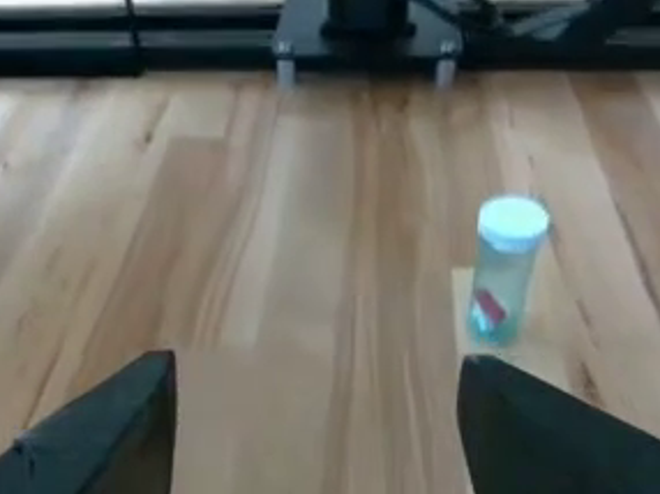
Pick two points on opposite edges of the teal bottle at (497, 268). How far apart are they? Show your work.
Physical size ~ 2.3 cm
Endpoints: (473, 266), (530, 272)
Apparent size = sqrt((530 - 473)**2 + (272 - 266)**2) = 57 px
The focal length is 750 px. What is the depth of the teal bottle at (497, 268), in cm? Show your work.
Depth = focal length * physical size / apparent size = 750 * 2.3 / 57 = 30.3 cm
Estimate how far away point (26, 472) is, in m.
0.068
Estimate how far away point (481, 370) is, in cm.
10.0
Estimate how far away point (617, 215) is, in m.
0.383
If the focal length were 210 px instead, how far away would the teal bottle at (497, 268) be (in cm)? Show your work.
Depth = focal length * physical size / apparent size = 210 * 2.3 / 57 = 8.5 cm
